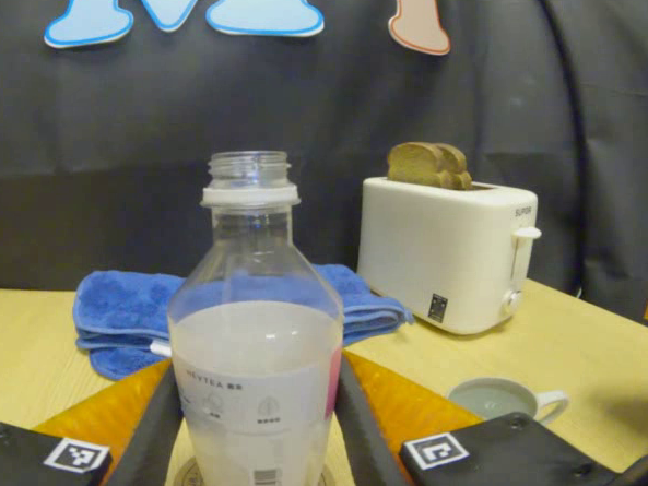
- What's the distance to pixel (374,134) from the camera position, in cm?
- approximately 45.2 cm
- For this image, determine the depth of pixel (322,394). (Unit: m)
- approximately 0.120 m
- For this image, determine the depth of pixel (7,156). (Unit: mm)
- approximately 279 mm
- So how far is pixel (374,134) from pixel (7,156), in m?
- approximately 0.484 m
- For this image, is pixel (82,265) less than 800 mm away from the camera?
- yes
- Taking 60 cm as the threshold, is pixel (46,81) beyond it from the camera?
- no
